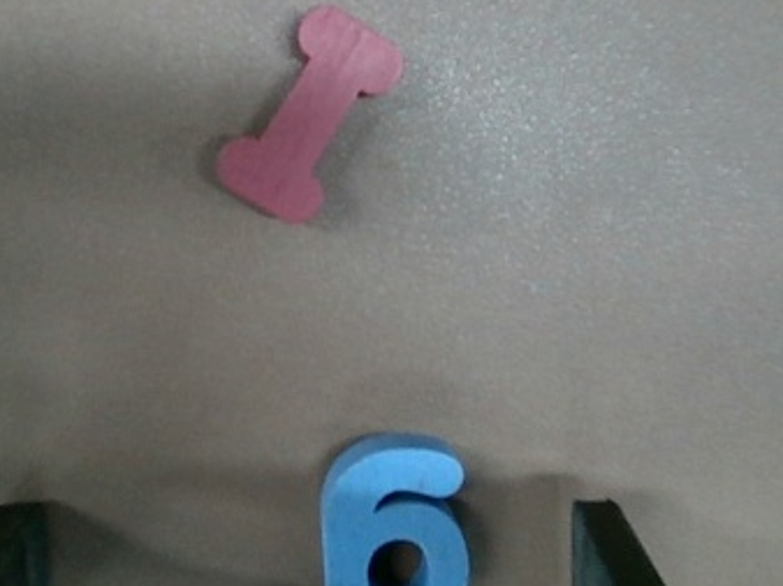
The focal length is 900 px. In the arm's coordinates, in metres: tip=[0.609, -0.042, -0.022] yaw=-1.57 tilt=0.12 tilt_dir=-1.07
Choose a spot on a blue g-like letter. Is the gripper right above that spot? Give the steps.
Blue g-like letter: at (388, 487)
Going straight down, the gripper lands at: (309, 517)
Gap right in the image: about 0.011 m
Gap up in the image: about 0.014 m
Image right, in the arm's axes = (cos(yaw), sin(yaw)) = (cos(-1.57), sin(-1.57)) = (0.001, -1.000)
Image up, in the arm's axes = (-sin(yaw), cos(yaw)) = (1.000, 0.001)
Move = gap right * image right + gap up * image up = 0.011 * (0.001, -1.000) + 0.014 * (1.000, 0.001) = (0.014, -0.011) m
Goal = tip + move = (0.609, -0.042) + (0.014, -0.011) = (0.623, -0.053) m
Length of the move = sqrt(0.014^2 + (-0.011)^2) = 0.018 m
Lined up (within 0.02 m)? 0.018 < 0.02, so yes
